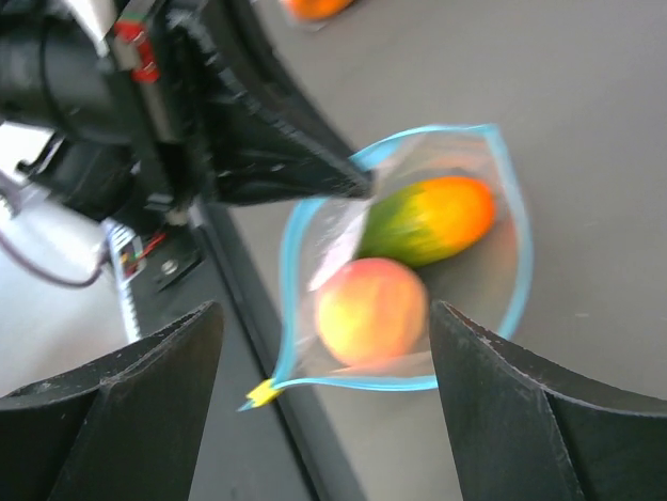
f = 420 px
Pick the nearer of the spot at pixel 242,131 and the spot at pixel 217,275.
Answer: the spot at pixel 242,131
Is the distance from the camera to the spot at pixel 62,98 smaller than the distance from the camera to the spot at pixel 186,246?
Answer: yes
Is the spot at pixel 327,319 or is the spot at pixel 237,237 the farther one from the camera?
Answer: the spot at pixel 237,237
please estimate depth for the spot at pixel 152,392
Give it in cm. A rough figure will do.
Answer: 9 centimetres
